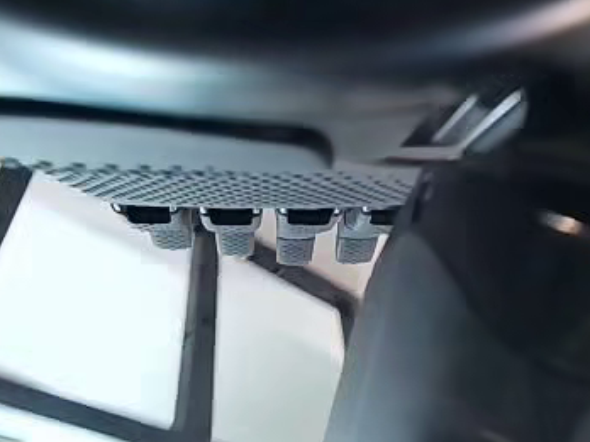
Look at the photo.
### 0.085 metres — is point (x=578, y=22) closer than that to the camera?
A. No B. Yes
B. Yes

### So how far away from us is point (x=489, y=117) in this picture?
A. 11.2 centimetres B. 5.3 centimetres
B. 5.3 centimetres

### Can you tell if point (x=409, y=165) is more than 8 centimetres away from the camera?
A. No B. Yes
A. No

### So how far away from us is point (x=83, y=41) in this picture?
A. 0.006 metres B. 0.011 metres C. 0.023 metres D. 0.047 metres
D. 0.047 metres

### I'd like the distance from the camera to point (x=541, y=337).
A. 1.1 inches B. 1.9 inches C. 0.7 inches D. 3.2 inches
B. 1.9 inches

